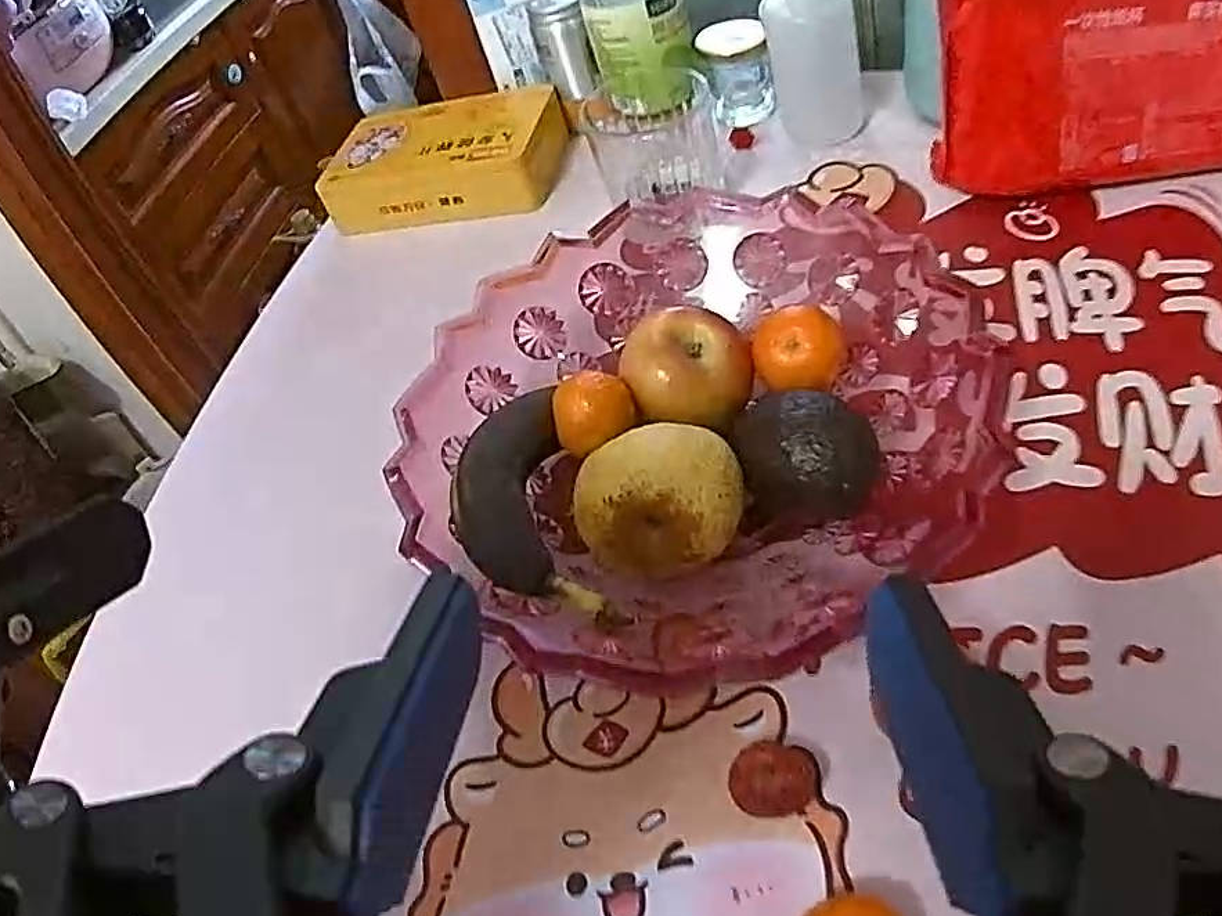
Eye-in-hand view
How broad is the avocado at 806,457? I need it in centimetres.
5.8 cm
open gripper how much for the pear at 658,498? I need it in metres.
0.073 m
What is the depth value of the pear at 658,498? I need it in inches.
13.2 in
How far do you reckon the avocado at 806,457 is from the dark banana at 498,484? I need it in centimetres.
13.0 cm
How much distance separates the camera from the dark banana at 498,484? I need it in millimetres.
355 mm
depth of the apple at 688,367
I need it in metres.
0.391 m
